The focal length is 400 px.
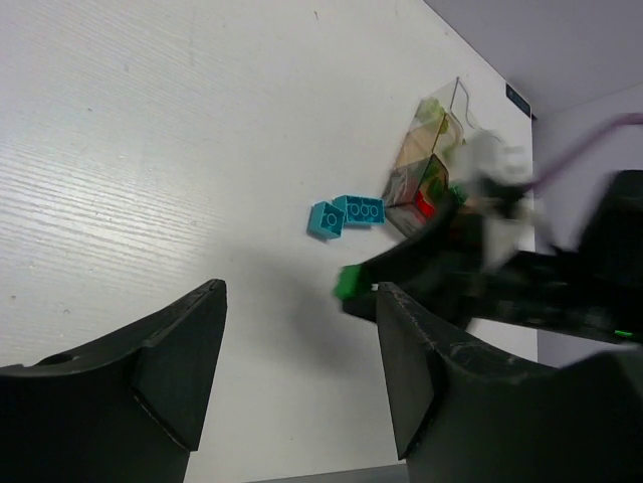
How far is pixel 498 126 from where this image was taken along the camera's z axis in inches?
29.70

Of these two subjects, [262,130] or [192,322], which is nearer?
[192,322]

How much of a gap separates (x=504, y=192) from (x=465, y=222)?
4.0 cm

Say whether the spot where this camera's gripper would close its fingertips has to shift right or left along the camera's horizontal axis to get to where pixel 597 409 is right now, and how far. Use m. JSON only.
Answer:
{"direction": "right", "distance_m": 0.033}

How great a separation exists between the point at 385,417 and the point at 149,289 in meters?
0.32

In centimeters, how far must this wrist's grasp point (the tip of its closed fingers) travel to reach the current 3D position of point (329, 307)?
30.3

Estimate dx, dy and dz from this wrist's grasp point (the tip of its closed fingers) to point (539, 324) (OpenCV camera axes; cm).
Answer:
(16.6, 4.0, 12.9)

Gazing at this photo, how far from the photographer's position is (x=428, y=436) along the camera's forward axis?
8.2 cm

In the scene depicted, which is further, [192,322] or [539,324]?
[539,324]

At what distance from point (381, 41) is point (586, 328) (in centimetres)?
46.7

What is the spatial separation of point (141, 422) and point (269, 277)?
32.5 centimetres

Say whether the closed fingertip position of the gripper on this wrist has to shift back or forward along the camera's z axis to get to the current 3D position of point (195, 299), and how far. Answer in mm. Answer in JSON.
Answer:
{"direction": "back", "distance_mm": 29}

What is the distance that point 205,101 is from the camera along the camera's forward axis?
38.3 cm

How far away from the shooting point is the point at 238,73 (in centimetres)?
41.0

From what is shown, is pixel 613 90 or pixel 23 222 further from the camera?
pixel 613 90

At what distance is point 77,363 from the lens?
7.1cm

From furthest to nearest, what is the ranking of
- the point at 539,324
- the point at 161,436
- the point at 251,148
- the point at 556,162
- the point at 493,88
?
the point at 556,162 > the point at 493,88 > the point at 251,148 > the point at 539,324 > the point at 161,436

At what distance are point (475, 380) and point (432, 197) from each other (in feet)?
1.66

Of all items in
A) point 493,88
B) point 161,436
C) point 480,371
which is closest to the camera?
point 480,371

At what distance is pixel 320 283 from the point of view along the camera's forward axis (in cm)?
44.4

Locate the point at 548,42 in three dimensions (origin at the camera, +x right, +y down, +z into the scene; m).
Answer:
(0.421, -0.364, 0.702)

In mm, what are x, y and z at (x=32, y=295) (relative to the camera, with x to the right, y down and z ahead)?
(-203, 36, 282)

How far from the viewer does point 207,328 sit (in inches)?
4.95

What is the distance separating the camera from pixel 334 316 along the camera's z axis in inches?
17.70

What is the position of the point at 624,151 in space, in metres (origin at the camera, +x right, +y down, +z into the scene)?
(0.607, -0.183, 0.762)

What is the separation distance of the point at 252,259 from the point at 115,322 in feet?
0.45

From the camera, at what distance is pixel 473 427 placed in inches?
2.34
